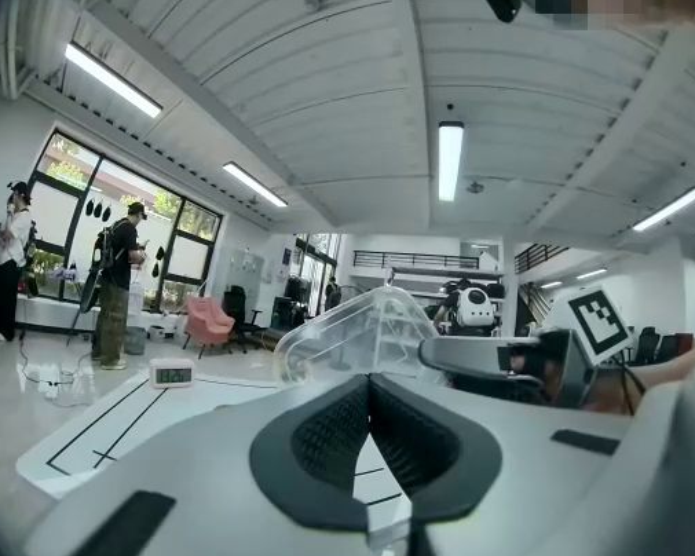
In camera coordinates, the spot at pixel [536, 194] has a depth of 2.06 metres.
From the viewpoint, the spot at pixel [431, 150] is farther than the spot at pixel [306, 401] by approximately 1.82 metres.
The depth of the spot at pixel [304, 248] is 4.88 metres.
